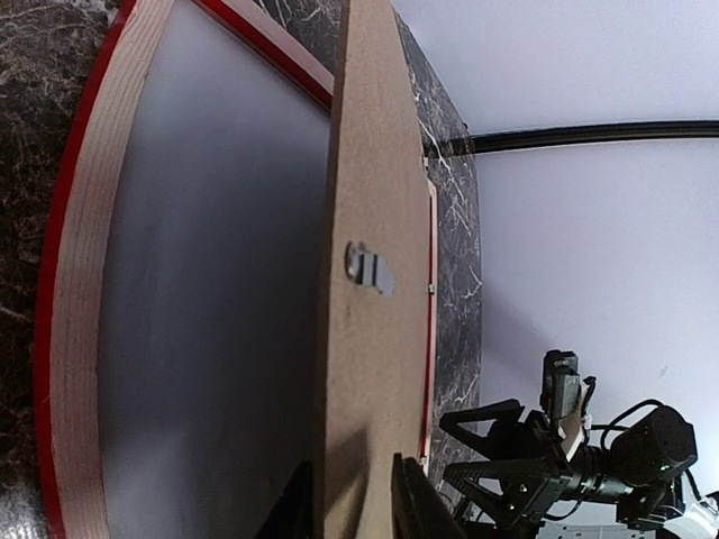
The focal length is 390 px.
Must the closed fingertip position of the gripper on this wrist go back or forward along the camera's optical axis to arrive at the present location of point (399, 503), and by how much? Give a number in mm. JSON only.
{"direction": "back", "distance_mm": 17}

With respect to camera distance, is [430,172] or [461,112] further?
[461,112]

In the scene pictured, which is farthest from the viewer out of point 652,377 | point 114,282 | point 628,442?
point 652,377

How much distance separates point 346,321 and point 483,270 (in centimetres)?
76.4

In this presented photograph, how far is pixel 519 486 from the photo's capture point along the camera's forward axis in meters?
0.251

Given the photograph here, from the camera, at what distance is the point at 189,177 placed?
148mm

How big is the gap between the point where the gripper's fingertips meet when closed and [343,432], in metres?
0.030

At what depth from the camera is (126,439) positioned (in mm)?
114

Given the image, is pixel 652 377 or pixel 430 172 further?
pixel 652 377

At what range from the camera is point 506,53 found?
495 millimetres

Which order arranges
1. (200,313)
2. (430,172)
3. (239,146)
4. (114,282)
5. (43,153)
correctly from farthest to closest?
(430,172), (239,146), (200,313), (114,282), (43,153)

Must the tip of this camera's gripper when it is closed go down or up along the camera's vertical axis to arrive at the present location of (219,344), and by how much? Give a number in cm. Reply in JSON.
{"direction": "up", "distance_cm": 2.2}

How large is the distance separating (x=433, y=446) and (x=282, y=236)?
1.140ft

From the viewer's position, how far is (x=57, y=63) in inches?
3.60

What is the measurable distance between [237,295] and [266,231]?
0.038 meters

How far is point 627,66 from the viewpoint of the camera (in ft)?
1.519

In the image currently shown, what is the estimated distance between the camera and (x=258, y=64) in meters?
0.184

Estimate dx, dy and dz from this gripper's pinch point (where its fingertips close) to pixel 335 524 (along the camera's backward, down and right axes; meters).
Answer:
(0.025, -0.002, -0.005)

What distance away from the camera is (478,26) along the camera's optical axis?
441 mm

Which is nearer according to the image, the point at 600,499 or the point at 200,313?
the point at 200,313

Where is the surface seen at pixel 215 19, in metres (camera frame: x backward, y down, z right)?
(-0.153, -0.123, -0.066)

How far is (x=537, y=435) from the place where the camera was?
28.9cm

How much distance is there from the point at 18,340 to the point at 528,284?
804 millimetres

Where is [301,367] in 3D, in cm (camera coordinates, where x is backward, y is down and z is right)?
(-20.9, 5.4, -2.7)

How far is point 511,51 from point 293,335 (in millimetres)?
542

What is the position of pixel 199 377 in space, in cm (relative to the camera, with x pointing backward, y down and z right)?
(-14.7, 4.4, -6.2)

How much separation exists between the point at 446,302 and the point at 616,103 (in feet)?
1.800
